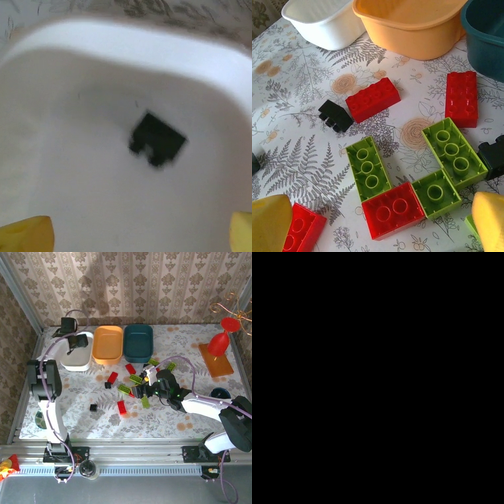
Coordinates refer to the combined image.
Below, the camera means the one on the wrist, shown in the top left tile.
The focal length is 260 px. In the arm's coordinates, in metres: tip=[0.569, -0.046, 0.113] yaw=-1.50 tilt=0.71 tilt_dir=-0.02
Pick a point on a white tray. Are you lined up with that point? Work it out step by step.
White tray: pixel (240, 87)
Spot straight below the gripper: (131, 214)
Gap right in the picture ≈ 0.061 m
Gap up in the picture ≈ 0.073 m
Picture right, in the arm's axes = (cos(yaw), sin(yaw)) = (cos(-1.50), sin(-1.50)) = (0.071, -0.997)
Picture up, in the arm's axes = (-sin(yaw), cos(yaw)) = (0.997, 0.071)
Move = gap right × picture right + gap up × picture up = 0.061 × (0.071, -0.997) + 0.073 × (0.997, 0.071) = (0.077, -0.056) m
Target = tip + move = (0.569, -0.046) + (0.077, -0.056) = (0.646, -0.102) m
Length of the move = √(0.077² + (-0.056)²) = 0.095 m
Lined up (within 0.02 m)? 0.095 ≥ 0.02, so no
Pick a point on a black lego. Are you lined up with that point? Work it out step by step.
Black lego: pixel (156, 138)
Spot straight below the gripper: (131, 214)
Gap right in the picture ≈ 0.014 m
Gap up in the picture ≈ 0.045 m
Picture right, in the arm's axes = (cos(yaw), sin(yaw)) = (cos(-1.50), sin(-1.50)) = (0.071, -0.997)
Picture up, in the arm's axes = (-sin(yaw), cos(yaw)) = (0.997, 0.071)
Move = gap right × picture right + gap up × picture up = 0.014 × (0.071, -0.997) + 0.045 × (0.997, 0.071) = (0.046, -0.011) m
Target = tip + move = (0.569, -0.046) + (0.046, -0.011) = (0.615, -0.057) m
Length of the move = √(0.046² + (-0.011)²) = 0.047 m
Lined up (within 0.02 m)? 0.047 ≥ 0.02, so no
